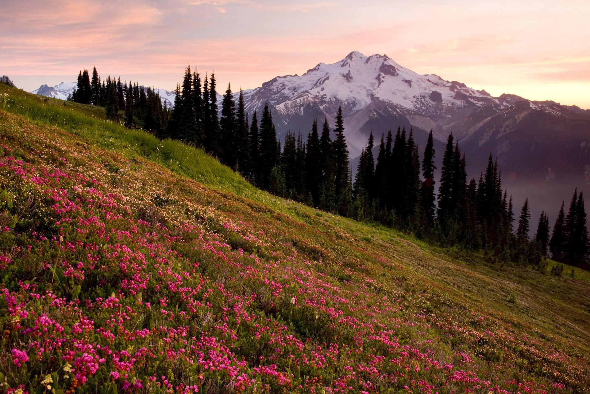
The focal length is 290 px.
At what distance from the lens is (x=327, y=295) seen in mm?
7486

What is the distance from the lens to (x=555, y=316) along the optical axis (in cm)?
1881

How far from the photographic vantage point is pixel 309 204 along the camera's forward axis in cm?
5904

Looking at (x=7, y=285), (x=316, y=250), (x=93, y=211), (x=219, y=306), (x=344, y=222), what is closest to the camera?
(x=7, y=285)

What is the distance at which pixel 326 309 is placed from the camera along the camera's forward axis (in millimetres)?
6469

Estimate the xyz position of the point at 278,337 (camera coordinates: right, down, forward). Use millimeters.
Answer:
(-289, 2423, 4920)

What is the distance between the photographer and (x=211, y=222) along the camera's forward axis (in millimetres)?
9768

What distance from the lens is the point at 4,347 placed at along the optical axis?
9.40 ft

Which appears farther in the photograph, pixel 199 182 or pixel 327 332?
pixel 199 182

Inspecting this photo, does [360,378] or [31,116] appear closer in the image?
[360,378]

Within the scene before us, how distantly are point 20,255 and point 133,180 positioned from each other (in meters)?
6.21

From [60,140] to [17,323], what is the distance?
10180 millimetres

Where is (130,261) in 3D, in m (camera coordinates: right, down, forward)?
(-3.12, 1.22, 5.37)

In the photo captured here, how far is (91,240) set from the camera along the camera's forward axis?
17.9 ft

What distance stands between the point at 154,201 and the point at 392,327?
814 cm

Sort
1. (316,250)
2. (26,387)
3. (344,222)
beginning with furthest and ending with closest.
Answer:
(344,222) > (316,250) > (26,387)

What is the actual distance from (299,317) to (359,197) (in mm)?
56738

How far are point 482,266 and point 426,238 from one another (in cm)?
1139

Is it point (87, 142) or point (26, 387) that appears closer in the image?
point (26, 387)

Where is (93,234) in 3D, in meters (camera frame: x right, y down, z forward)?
(-4.01, 0.75, 5.63)

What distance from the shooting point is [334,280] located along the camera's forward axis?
9.26 meters

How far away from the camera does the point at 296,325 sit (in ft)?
19.2

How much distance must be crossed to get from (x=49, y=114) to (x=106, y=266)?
48.1ft
